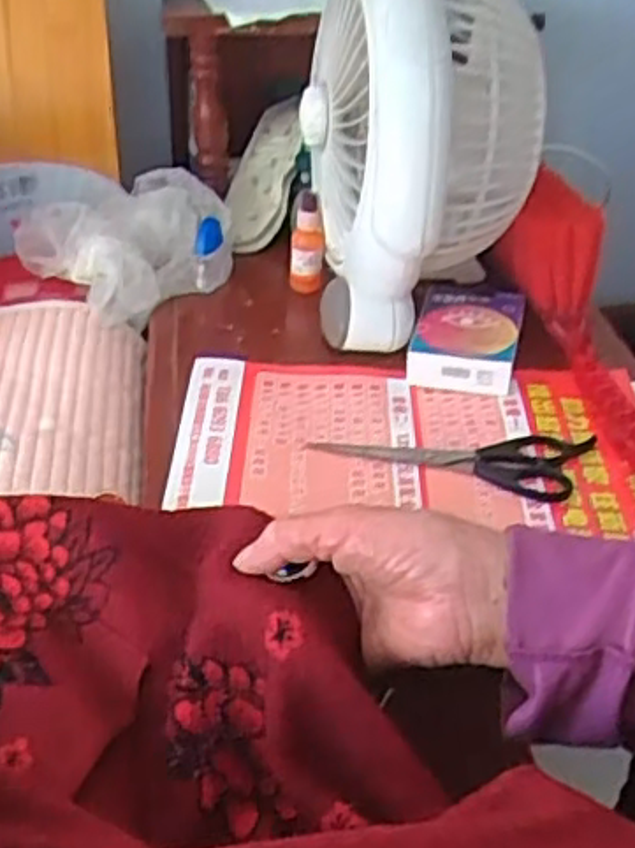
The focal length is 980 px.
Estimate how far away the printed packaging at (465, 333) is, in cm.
66.7
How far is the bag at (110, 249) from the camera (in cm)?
75.8
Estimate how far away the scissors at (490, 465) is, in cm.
57.7
